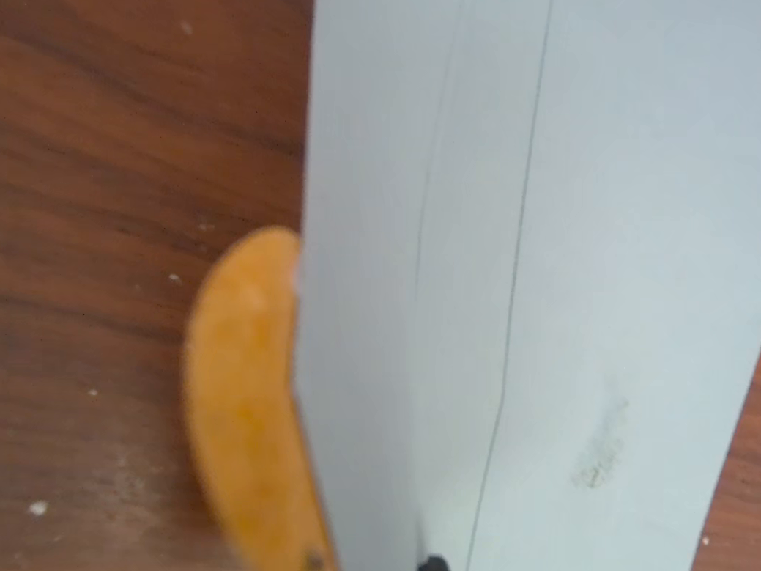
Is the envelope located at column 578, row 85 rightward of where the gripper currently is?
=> yes
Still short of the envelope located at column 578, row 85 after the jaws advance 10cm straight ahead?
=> no
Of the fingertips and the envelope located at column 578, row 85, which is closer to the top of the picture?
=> the envelope located at column 578, row 85
